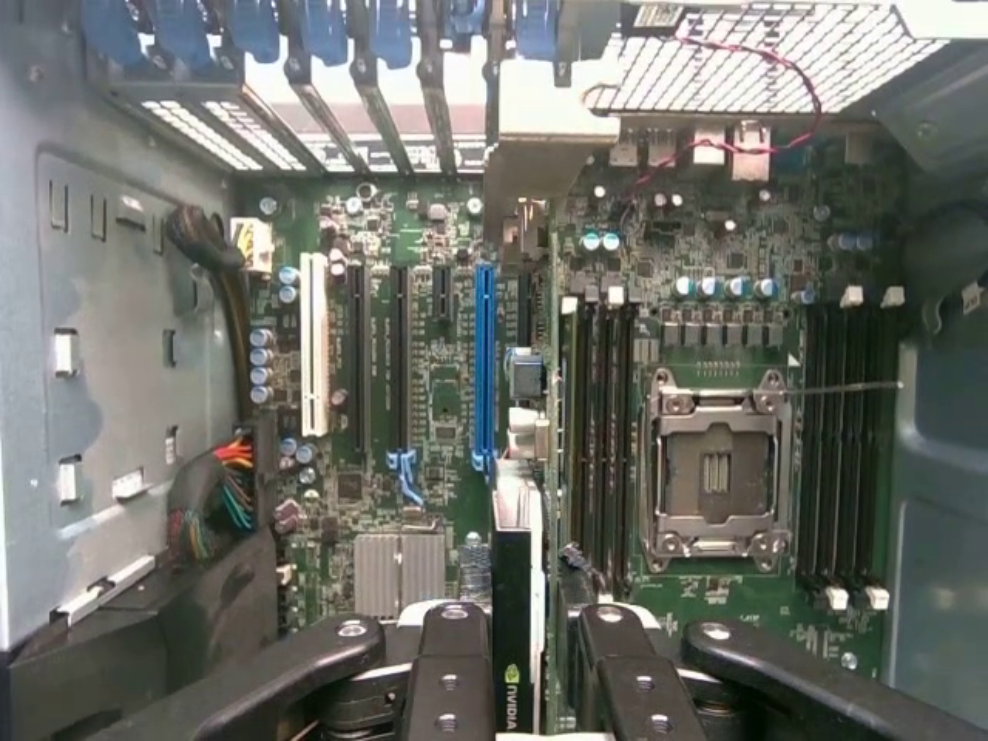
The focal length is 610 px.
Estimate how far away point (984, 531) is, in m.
0.251
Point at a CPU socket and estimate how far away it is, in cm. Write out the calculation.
Location: (715, 443)
Edge pixels: (715, 389), (715, 556)
Size in the image = 556 − 389 = 167 px
Real size ≈ 8.4 cm
Distance from the camera = focal length × real size ÷ size in the image = 610 × 8.4 ÷ 167 = 30.7 cm
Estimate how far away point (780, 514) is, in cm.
30.4
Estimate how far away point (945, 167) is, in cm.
24.4
